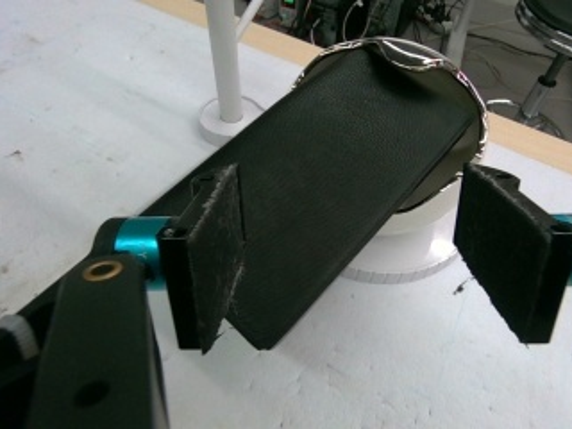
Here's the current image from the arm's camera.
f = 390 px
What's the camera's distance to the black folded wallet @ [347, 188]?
roughly 206 mm
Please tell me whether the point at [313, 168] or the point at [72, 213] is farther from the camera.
the point at [72, 213]
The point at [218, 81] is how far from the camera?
roughly 321 mm
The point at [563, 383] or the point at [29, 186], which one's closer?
the point at [563, 383]
